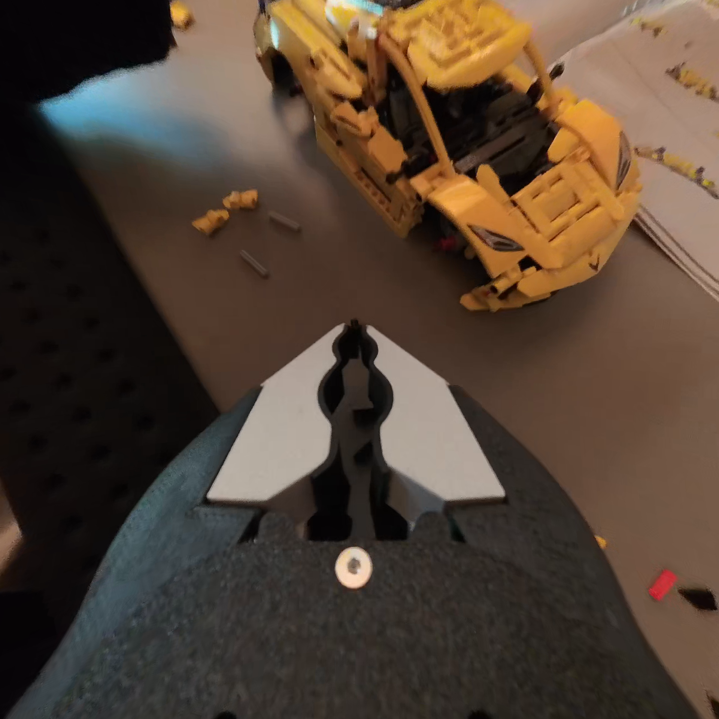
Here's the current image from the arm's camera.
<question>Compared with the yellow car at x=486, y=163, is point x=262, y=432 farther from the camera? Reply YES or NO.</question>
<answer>NO</answer>
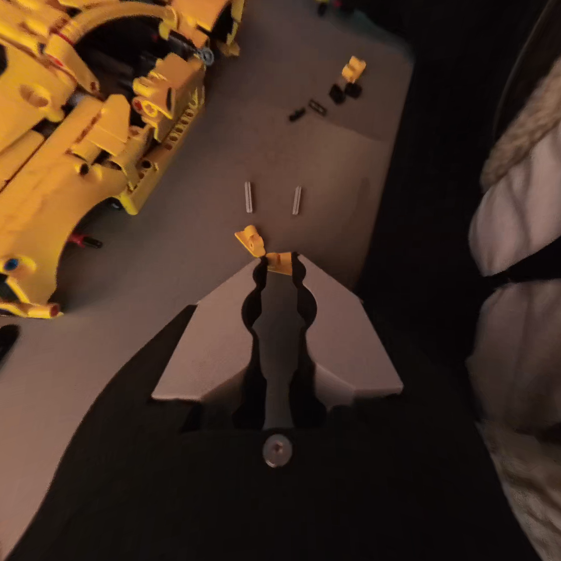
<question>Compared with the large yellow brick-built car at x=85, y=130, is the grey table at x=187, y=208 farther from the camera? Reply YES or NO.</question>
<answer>YES</answer>
